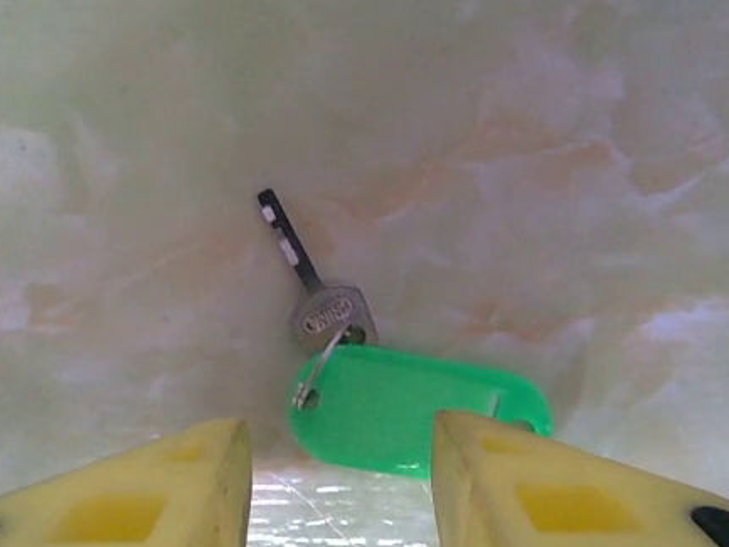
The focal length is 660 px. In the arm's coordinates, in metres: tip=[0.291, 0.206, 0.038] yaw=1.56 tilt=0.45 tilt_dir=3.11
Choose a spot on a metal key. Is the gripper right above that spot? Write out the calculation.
Metal key: at (330, 310)
Where the gripper would land: (339, 399)
Error right in the image ~ -0.001 m
Error up in the image ~ 0.015 m
Image right, in the arm's axes = (cos(yaw), sin(yaw)) = (cos(1.56), sin(1.56)) = (0.011, 1.000)
Image up, in the arm's axes = (-sin(yaw), cos(yaw)) = (-1.000, 0.011)
Move = error right * image right + error up * image up = -0.001 * (0.011, 1.000) + 0.015 * (-1.000, 0.011) = (-0.015, -0.001) m
Target = tip + move = (0.291, 0.206) + (-0.015, -0.001) = (0.276, 0.205) m
Length of the move = sqrt((-0.015)**2 + (-0.001)**2) = 0.015 m
Lined up (within 0.02 m)? 0.015 < 0.02, so yes
